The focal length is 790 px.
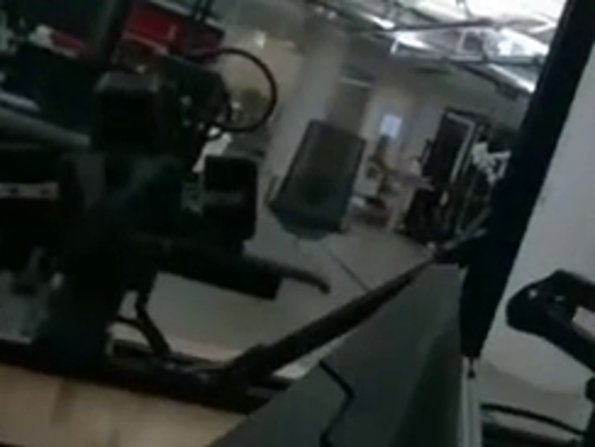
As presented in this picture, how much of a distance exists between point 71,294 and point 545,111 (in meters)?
0.470

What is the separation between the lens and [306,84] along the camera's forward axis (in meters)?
4.908

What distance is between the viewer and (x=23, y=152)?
61.0cm

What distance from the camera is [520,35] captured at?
4.857 metres

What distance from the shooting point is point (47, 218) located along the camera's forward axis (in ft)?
2.020

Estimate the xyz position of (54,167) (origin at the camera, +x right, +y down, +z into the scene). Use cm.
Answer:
(-16.8, -4.1, 60.5)

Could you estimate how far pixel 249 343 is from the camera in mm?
921

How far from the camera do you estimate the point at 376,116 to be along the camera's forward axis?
4812 millimetres

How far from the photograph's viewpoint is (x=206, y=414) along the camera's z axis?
75.2cm

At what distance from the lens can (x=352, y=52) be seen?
4896mm

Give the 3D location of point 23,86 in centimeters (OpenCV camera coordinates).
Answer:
(-38.7, -20.0, 123.0)

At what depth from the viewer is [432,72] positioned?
15.761ft

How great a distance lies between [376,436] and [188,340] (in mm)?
822

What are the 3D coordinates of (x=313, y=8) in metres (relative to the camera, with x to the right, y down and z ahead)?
(0.104, -1.344, 4.952)

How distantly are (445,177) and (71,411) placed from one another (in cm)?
417.1
